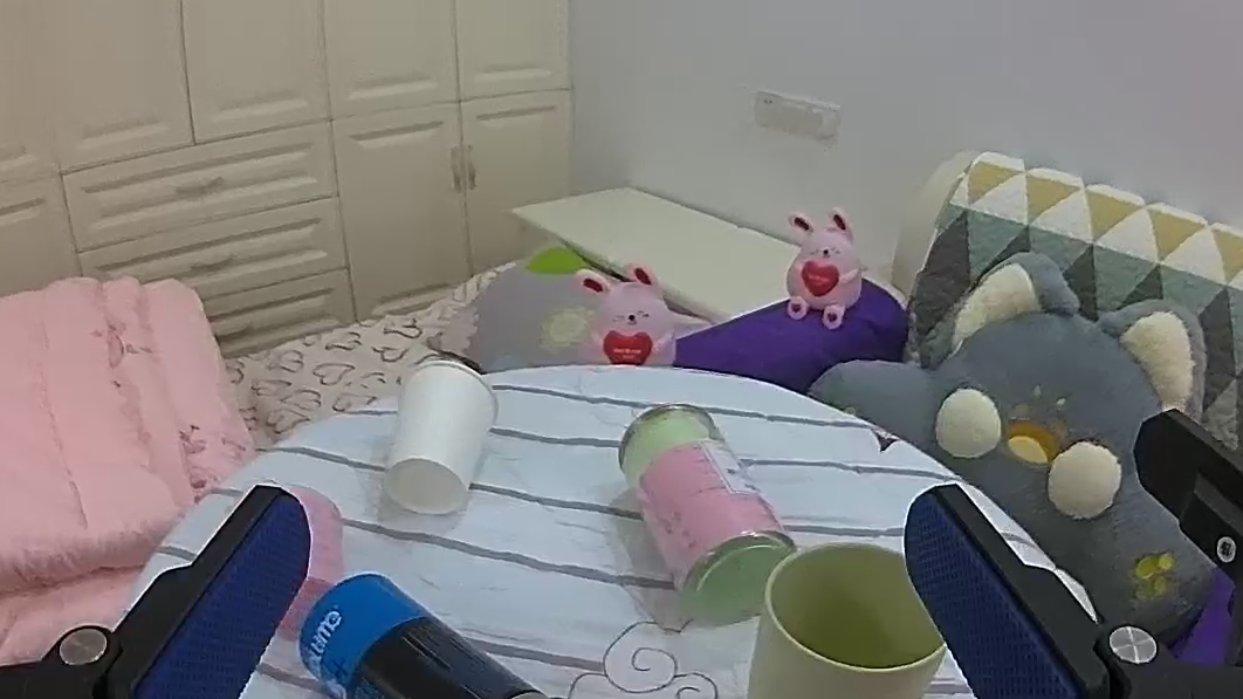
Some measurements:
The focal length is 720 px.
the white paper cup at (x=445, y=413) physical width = 57 millimeters
